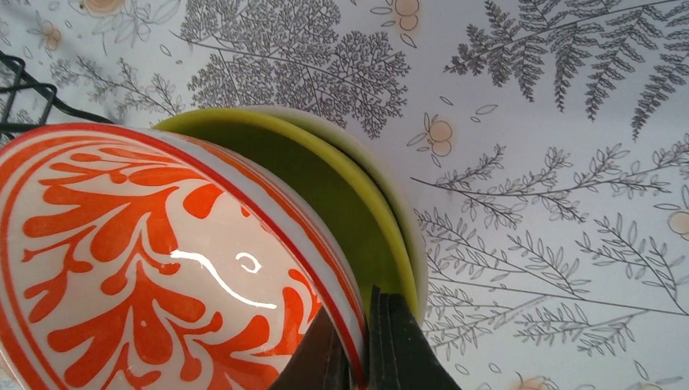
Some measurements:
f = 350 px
**Okay, point (32, 78) versus point (454, 87): which one's closer to the camera?
A: point (32, 78)
B: point (454, 87)**
B: point (454, 87)

**How far apart are point (60, 266) and point (413, 27) in real space, point to point?
A: 9.2 cm
B: 16.6 cm
C: 5.1 cm**
B: 16.6 cm

**Give me the range from the camera to point (227, 223).
A: 6.0 cm
B: 3.0 cm
C: 1.5 cm
D: 11.8 cm**
D: 11.8 cm

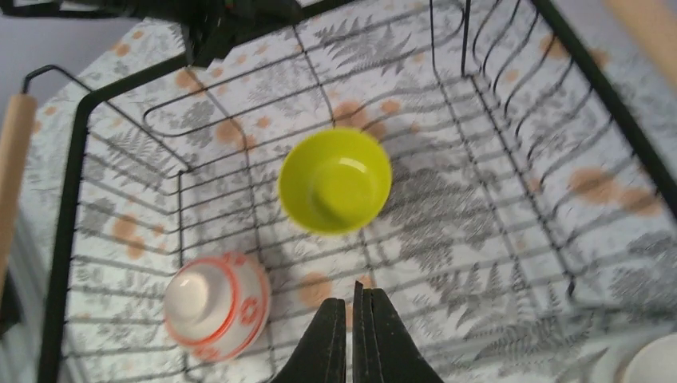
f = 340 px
**Okay, point (43, 266) versus point (22, 125): which one's closer to the camera?
A: point (43, 266)
B: point (22, 125)**
B: point (22, 125)

**How far apart are point (153, 274) and point (71, 71) in real space, point to point?
A: 30.8 cm
B: 113.0 cm
C: 47.6 cm
D: 73.3 cm**
C: 47.6 cm

**Give me the range from the camera to point (71, 71).
A: 38.5 cm
B: 105.9 cm
C: 63.8 cm
D: 23.2 cm**
C: 63.8 cm

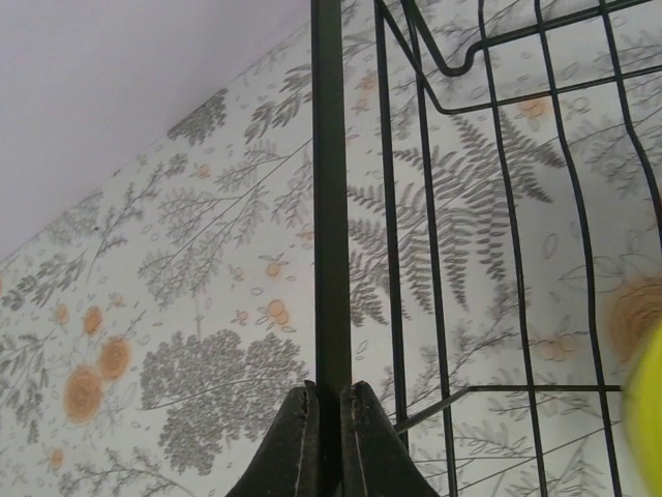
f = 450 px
**How far apart are point (86, 338) and point (314, 447) in real space, point to point?
A: 7.1 cm
B: 11.8 cm
C: 33.0 cm
D: 19.8 cm**
C: 33.0 cm

**Give me the range from the camera to point (238, 67).
A: 57.6 cm
B: 31.6 cm**
B: 31.6 cm

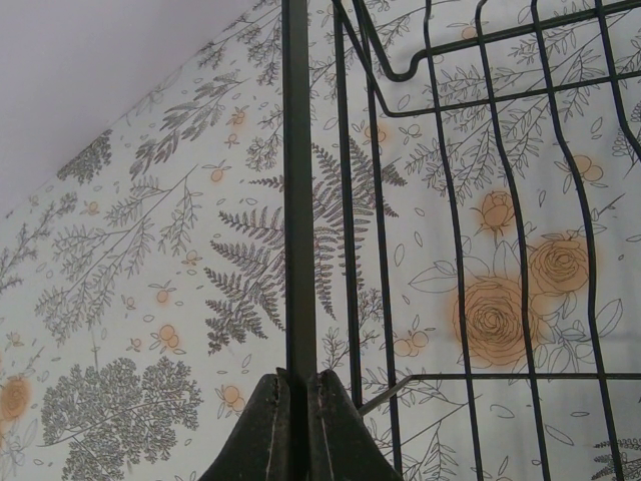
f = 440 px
**How far apart are point (390, 234) and point (515, 100) in real space, point to point?
A: 20.5 cm
B: 9.9 cm**
B: 9.9 cm

**Give me the range from the camera to point (440, 301).
A: 46.5 cm
B: 23.3 cm**
B: 23.3 cm

